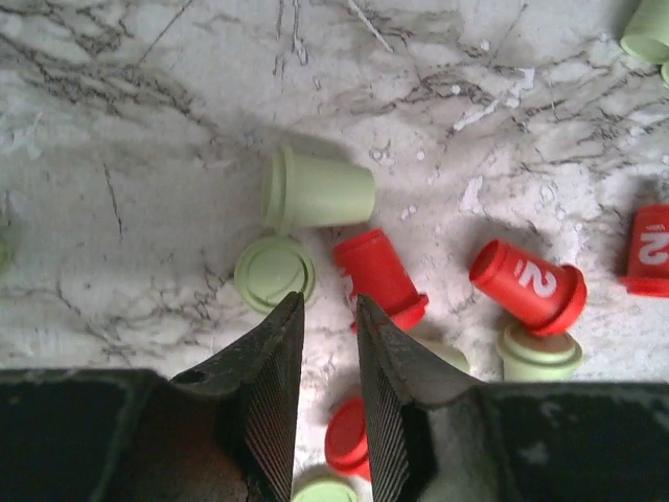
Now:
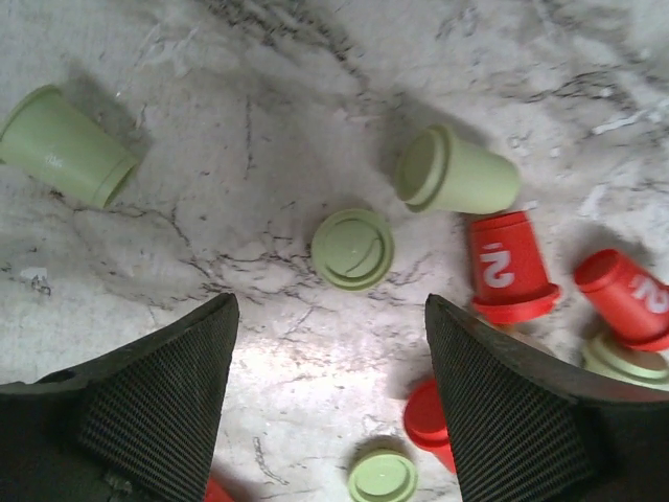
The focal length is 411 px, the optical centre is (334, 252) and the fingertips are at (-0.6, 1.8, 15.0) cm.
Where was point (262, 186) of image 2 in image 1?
[138, 245]
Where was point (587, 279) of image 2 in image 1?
[478, 273]
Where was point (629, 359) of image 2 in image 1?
[536, 345]
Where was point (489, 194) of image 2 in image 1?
[346, 203]
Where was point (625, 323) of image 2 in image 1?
[522, 310]
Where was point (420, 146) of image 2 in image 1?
[268, 173]
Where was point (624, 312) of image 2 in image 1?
[517, 299]
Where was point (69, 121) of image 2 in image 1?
out of view
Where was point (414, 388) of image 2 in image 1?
[335, 411]
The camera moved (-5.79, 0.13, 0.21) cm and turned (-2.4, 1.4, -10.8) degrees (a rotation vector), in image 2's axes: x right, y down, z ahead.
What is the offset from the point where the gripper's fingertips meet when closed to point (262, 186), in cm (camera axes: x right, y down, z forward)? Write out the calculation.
Same point in image 1: (138, 245)
Lens distortion: small
Corrected for the turn = (138, 245) rotated by (2.4, -1.4, 10.8) degrees = (131, 190)
Shift in x = 131 - 262 = -131 px
Pixels from centre = 131 - 334 = -203 px
Depth = (focal length * move right - pixels from centre * move ahead) / shift = (411 * (-5.79) - (-203) * 0.21) / (-131) = (-2379.69 - (-42.63)) / (-131) = -2337.06 / (-131) = 17.8 cm
Right of the camera = (x - centre x) * depth / focal length = (262 - 334) * 17.8 / 411 = -3.1 cm
Down from the camera = (y - centre y) * depth / focal length = (186 - 252) * 17.8 / 411 = -2.9 cm
Offset = (right, down, depth) - fingertips = (-3.1, -2.9, 17.8) - (-0.6, 1.8, 15.0) = (-2.5, -4.7, 2.8) cm
Is that point where the fingertips would close? no
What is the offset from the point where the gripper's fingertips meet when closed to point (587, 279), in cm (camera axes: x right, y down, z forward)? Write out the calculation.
Same point in image 1: (478, 273)
Lens distortion: small
Corrected for the turn = (478, 273) rotated by (2.4, -1.4, 10.8) degrees = (462, 281)
Shift in x = 462 - 587 = -125 px
Pixels from centre = 462 - 334 = 128 px
Depth = (focal length * move right - pixels from centre * move ahead) / shift = (411 * (-5.79) - 128 * 0.21) / (-125) = (-2379.69 - 26.88) / (-125) = -2406.57 / (-125) = 19.3 cm
Right of the camera: about 12.1 cm
Down from the camera: about 1.3 cm
Offset = (right, down, depth) - fingertips = (12.1, 1.3, 19.3) - (-0.6, 1.8, 15.0) = (12.7, -0.5, 4.3) cm
Is that point where the fingertips would close? no
